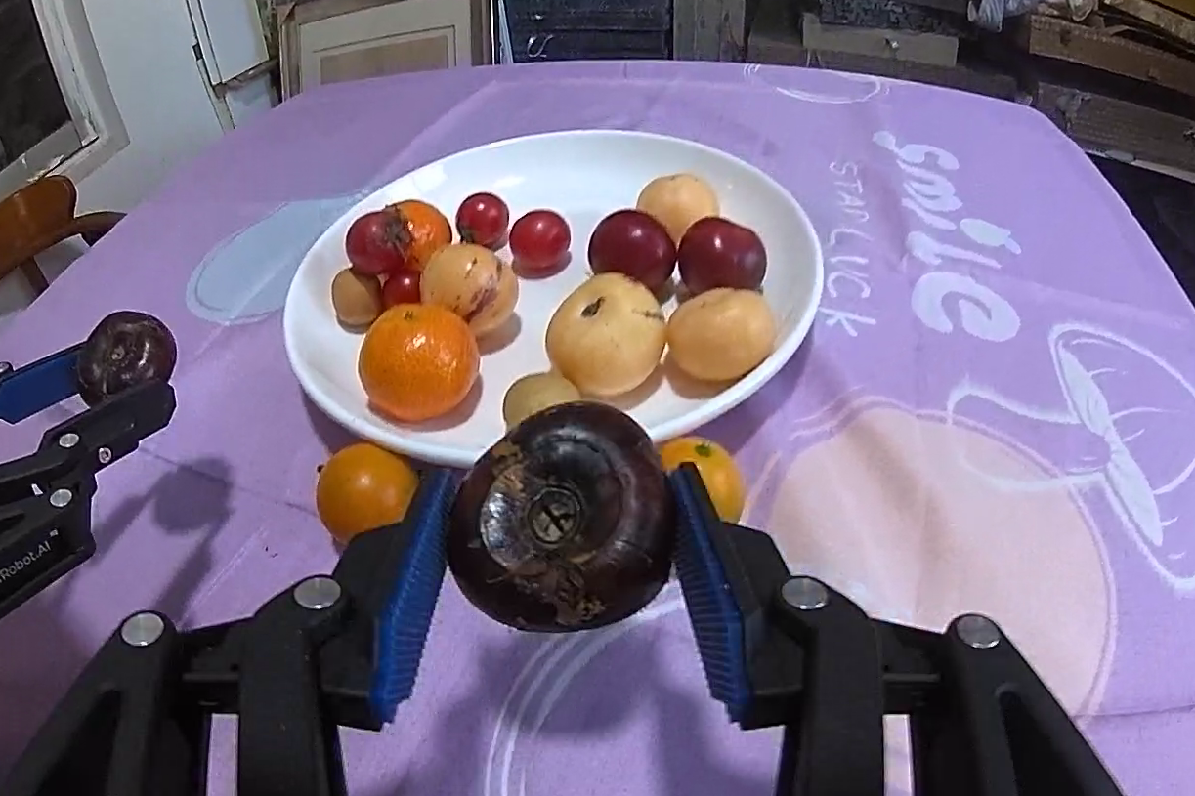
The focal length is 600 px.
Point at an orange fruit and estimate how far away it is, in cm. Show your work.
Location: (418, 364)
Edge pixels: (359, 368), (479, 355)
Size in the image = sqrt((479 - 359)**2 + (368 - 355)**2) = 121 px
Physical size ~ 4.8 cm
Depth = focal length * physical size / size in the image = 600 * 4.8 / 121 = 23.8 cm
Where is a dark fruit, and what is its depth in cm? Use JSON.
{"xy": [565, 519], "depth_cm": 10.5}
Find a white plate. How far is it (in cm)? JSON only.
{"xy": [586, 175], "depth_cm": 36.8}
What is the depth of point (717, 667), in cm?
7.4
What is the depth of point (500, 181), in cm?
37.3
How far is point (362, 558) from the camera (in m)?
0.087
